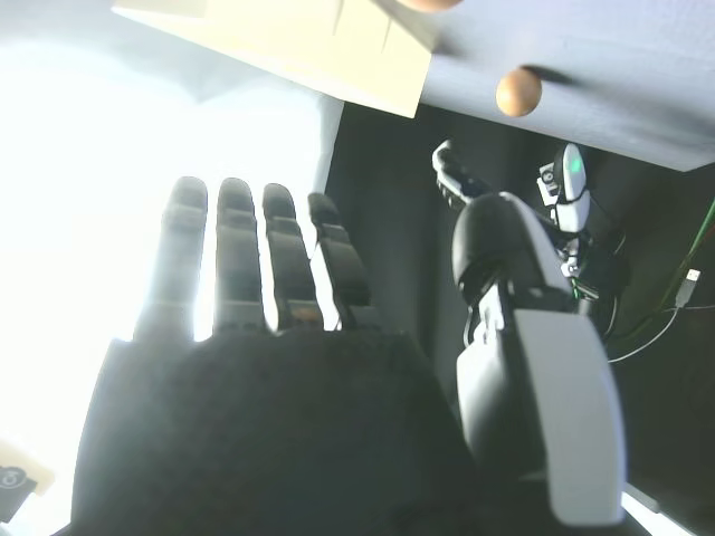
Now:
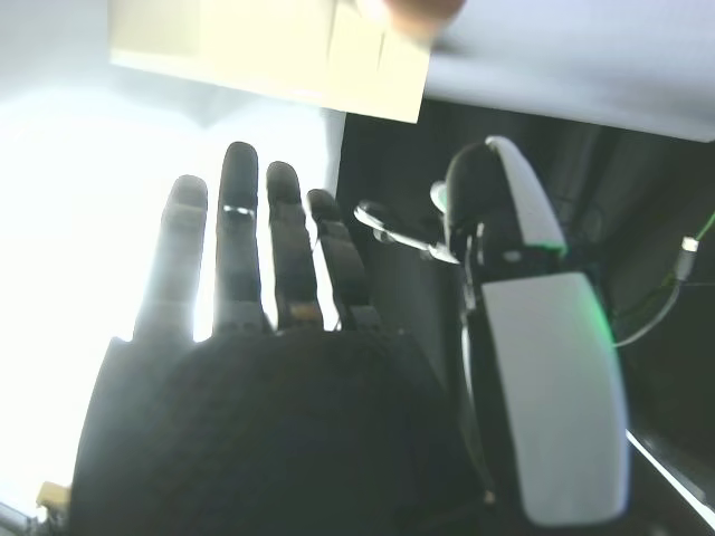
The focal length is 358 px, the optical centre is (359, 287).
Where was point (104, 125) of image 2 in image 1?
[97, 84]
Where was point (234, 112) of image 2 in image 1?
[231, 89]
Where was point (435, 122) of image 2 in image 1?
[429, 126]
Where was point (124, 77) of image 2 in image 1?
[123, 38]
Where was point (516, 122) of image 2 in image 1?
[507, 134]
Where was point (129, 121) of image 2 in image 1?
[123, 83]
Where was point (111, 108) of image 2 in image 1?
[106, 68]
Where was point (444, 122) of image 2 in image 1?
[438, 127]
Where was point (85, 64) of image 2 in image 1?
[84, 18]
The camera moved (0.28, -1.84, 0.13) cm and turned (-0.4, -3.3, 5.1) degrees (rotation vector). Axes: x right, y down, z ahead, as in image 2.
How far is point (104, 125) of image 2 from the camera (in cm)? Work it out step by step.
In image 1: (97, 84)
Lens distortion: too large to triangulate
Depth by eye ≈ 38.7 cm
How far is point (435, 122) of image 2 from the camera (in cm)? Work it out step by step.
In image 1: (429, 126)
Lens distortion: small
Corrected for the turn = (429, 126) rotated by (0.4, 3.3, -5.1) degrees = (436, 114)
Disparity in y = 114 - 122 = -8 px, too small to triangulate
Depth by eye ≈ 84.2 cm
